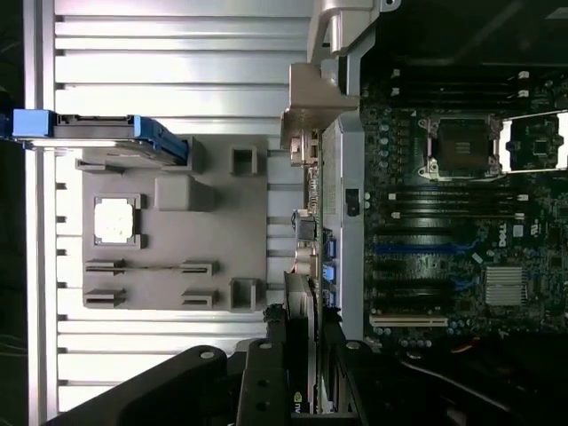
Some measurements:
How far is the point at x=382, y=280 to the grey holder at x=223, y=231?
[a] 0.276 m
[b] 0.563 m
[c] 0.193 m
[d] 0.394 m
c
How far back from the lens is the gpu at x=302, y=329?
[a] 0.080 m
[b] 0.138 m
b
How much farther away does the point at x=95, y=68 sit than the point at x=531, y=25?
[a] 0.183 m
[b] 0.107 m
b
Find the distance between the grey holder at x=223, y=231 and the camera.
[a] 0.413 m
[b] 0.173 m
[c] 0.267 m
a
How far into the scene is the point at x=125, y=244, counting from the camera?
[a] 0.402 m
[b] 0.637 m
a
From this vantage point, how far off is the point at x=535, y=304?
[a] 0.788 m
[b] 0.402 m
b
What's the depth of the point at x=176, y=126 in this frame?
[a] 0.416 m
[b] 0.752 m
a
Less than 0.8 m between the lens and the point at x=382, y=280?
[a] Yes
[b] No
a
